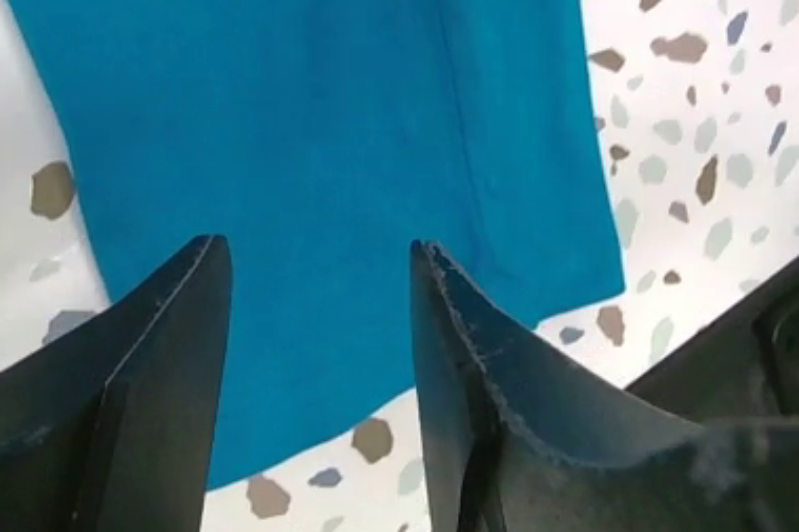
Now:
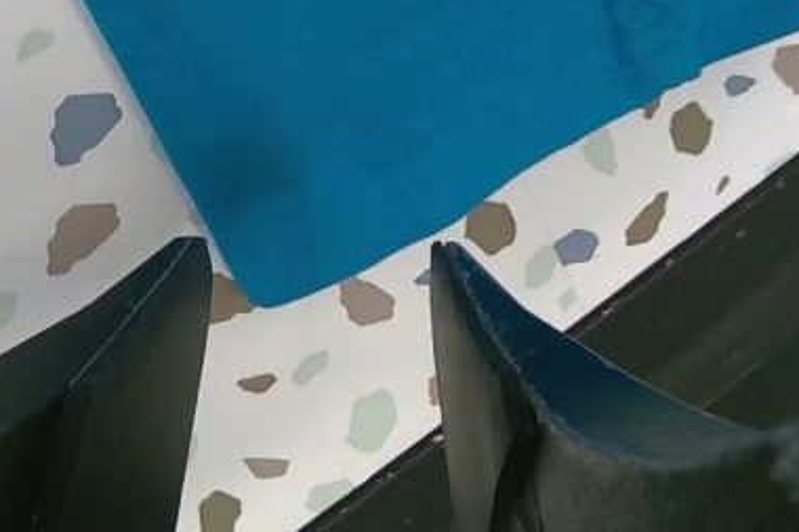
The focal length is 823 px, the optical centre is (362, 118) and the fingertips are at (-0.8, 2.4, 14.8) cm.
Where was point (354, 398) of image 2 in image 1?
out of view
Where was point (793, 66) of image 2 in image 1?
[613, 322]
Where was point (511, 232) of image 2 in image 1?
[389, 444]
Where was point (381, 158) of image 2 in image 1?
[293, 376]
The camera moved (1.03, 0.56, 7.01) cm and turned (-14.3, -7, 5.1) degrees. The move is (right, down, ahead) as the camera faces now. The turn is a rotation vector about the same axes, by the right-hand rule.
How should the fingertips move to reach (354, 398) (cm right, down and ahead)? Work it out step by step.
Match in image 1: out of view, so can't triangulate
Depth ≈ 23.0 cm
Right of the camera = (x - centre x) × depth / focal length = (354 - 362) × 23.0 / 823 = -0.2 cm
Down from the camera = (y - centre y) × depth / focal length = (398 - 118) × 23.0 / 823 = 7.8 cm
Offset = (right, down, depth) - fingertips = (-0.2, 7.8, 23.0) - (-0.8, 2.4, 14.8) = (0.6, 5.4, 8.2) cm
Between the fingers? no
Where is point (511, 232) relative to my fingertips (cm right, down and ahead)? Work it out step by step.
Match in image 1: (389, 444)
Lens distortion: small, but the shift is too small to rely on once the turn is undone
Depth ≈ 23.3 cm
Right of the camera = (x - centre x) × depth / focal length = (511 - 362) × 23.3 / 823 = 4.2 cm
Down from the camera = (y - centre y) × depth / focal length = (232 - 118) × 23.3 / 823 = 3.2 cm
Offset = (right, down, depth) - fingertips = (4.2, 3.2, 23.3) - (-0.8, 2.4, 14.8) = (5.0, 0.8, 8.5) cm
Between the fingers? no
